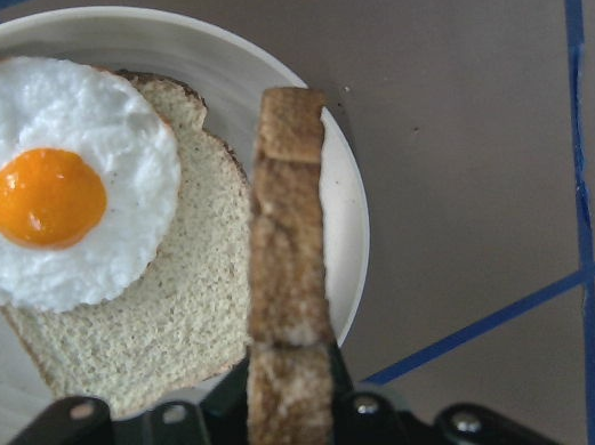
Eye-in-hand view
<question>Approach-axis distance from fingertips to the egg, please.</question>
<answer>about 1.3 cm</answer>
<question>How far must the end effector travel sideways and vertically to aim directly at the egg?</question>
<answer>left 8.0 cm and up 5.9 cm</answer>
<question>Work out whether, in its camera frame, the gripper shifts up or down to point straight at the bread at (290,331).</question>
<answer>up</answer>
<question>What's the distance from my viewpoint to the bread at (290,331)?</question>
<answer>about 11.6 cm</answer>
